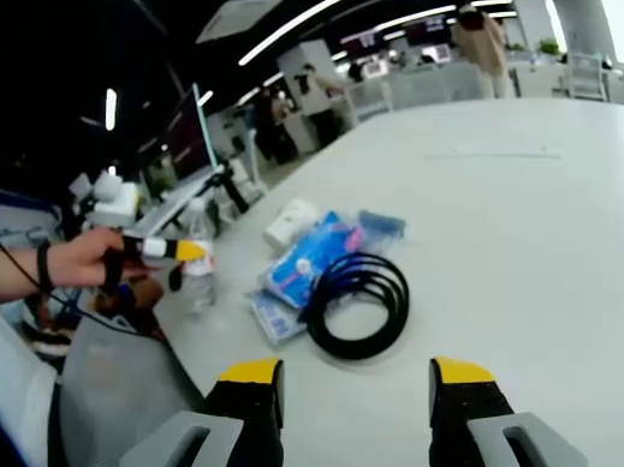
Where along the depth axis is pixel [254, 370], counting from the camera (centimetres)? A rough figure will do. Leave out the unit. 9
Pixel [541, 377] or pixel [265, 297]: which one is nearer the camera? pixel [541, 377]
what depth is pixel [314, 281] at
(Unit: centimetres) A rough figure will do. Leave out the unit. 29
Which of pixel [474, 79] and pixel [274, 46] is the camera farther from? pixel [274, 46]
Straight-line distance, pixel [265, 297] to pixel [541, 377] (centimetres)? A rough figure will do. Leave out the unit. 31
